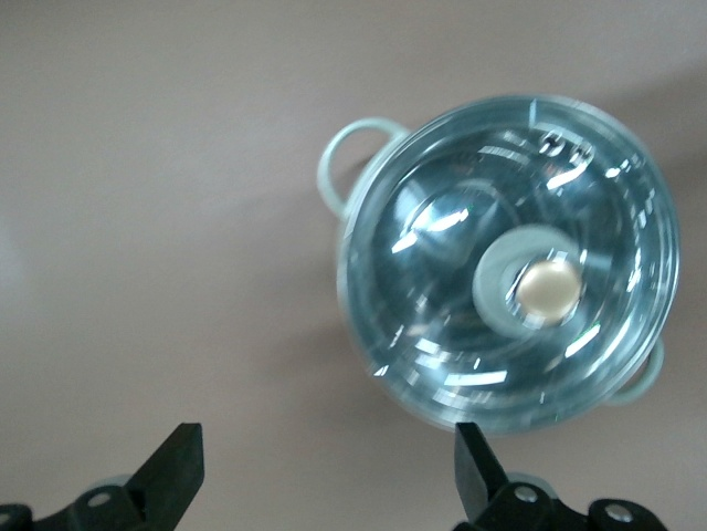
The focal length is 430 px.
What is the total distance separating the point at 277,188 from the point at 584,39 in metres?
0.325

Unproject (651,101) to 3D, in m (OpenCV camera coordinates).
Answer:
(0.288, -0.165, 0.415)

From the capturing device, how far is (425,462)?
0.471 m

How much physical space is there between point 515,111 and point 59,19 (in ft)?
1.320

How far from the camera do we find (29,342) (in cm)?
42.8

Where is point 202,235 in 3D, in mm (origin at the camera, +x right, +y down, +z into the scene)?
(-151, -35, 419)

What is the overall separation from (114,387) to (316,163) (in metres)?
0.311

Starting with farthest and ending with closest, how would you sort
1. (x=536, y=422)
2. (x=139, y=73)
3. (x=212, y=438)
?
1. (x=212, y=438)
2. (x=139, y=73)
3. (x=536, y=422)

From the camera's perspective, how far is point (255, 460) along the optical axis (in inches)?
18.18

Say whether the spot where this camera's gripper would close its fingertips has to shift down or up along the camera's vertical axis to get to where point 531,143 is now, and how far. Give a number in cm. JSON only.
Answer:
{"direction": "up", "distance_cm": 14.7}

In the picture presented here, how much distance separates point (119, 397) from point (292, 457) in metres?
0.191

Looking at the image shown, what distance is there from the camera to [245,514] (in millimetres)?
472

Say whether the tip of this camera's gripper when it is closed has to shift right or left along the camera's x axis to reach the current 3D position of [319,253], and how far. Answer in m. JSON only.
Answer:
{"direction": "left", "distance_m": 0.027}

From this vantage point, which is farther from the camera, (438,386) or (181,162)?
(181,162)

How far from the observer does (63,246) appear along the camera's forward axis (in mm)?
414

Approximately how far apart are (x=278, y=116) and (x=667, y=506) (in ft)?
2.003

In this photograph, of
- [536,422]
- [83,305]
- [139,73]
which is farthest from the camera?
[83,305]

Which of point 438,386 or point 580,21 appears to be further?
point 580,21

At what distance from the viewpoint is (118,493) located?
106 mm

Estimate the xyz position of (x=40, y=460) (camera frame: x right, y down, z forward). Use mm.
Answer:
(-336, 201, 450)

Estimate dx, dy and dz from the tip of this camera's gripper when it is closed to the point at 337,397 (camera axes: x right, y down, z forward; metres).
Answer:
(-0.010, 0.073, 0.290)

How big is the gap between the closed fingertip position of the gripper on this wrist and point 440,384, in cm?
17.5

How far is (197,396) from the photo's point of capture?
0.446 m

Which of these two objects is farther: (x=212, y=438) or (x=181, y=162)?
(x=212, y=438)

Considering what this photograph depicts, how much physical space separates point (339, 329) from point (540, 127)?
26.3 cm

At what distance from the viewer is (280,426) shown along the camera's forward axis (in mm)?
456

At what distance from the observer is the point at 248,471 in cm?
46.4
